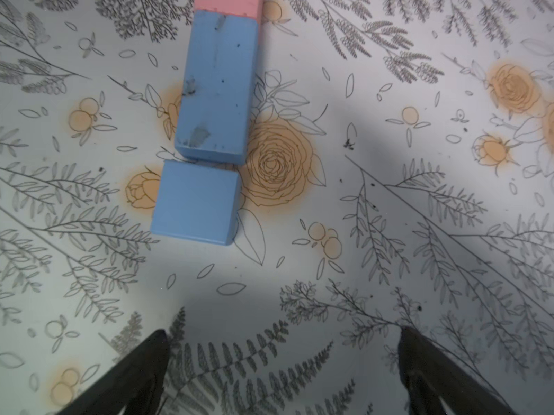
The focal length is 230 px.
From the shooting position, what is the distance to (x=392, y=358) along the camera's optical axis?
108 millimetres

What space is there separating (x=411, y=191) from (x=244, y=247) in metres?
0.089

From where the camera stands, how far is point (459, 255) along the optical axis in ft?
0.383

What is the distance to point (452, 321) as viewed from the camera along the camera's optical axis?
0.112 metres

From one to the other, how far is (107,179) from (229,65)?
0.075m

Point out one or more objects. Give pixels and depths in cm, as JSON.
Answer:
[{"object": "light blue brick", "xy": [216, 83], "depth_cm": 10.4}, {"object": "short blue block", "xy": [196, 201], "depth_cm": 9.7}]

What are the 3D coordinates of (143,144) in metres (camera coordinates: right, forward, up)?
(-0.064, 0.114, 0.028)

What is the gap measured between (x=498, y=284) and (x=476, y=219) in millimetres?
32

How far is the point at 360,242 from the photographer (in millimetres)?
114

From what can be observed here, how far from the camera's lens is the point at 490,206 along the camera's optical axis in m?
0.121

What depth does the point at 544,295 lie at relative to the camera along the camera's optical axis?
0.117m

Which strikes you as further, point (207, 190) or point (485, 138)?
point (485, 138)

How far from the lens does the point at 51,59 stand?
11.6 cm

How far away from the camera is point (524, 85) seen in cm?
13.2

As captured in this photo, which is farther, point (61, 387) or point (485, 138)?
point (485, 138)

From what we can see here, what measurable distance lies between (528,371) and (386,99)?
0.478 ft

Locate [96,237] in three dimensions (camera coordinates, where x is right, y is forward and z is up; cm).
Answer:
(-8.2, 10.7, -1.3)
